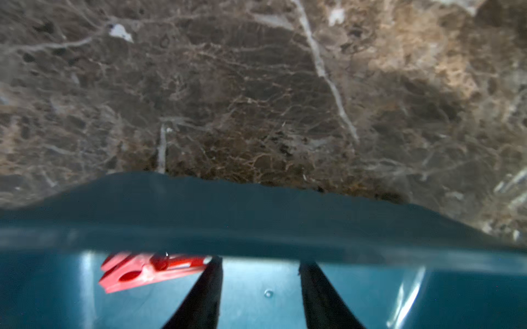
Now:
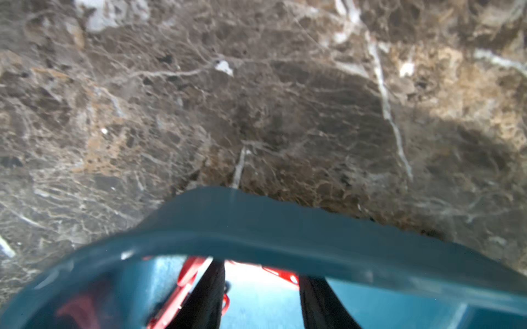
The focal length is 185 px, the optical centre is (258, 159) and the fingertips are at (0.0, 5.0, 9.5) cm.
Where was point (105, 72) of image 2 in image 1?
out of view
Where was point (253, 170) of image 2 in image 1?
[179, 150]
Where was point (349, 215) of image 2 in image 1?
[295, 187]
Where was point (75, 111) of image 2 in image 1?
out of view
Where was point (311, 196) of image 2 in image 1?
[250, 171]
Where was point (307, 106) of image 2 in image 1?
[228, 70]
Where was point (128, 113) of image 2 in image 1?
[14, 98]
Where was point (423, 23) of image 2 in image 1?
out of view
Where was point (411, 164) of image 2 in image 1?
[355, 125]
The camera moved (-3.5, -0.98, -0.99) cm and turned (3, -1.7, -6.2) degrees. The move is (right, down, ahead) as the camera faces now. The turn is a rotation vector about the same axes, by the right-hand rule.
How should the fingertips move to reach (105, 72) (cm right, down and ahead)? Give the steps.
Match in image 1: out of view, so can't triangulate
Estimated depth ≈ 9.2 cm
Right of the camera ≈ -7.6 cm
Down from the camera ≈ -4.1 cm
From the fingertips = (right, down, depth) − fingertips = (-7.6, -4.1, 9.2) − (0.0, 5.0, 9.5) = (-7.6, -9.1, -0.3) cm
Is that point where the fingertips would close? no
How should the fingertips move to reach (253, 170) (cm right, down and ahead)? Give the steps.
Match in image 1: (179, 150)
Lens distortion: small
Without the rotation = (179, 150) rotated by (-3, 1.7, 6.2) degrees = (186, 152)
Disparity in x = 186 − 253 = -67 px
Pixels from centre = 186 − 258 = -72 px
Depth = (focal length × move right − pixels from centre × move ahead) / disparity = (185 × (-3.5) − (-72) × (-0.99)) / (-67) = (-647.5 − 71.28) / (-67) = -718.78 / (-67) = 10.7 cm
Right of the camera = (x − centre x) × depth / focal length = (253 − 258) × 10.7 / 185 = -0.3 cm
Down from the camera = (y − centre y) × depth / focal length = (170 − 159) × 10.7 / 185 = 0.6 cm
From the fingertips = (right, down, depth) − fingertips = (-0.3, 0.6, 10.7) − (0.0, 5.0, 9.5) = (-0.3, -4.4, 1.2) cm
Is that point where the fingertips would close? no
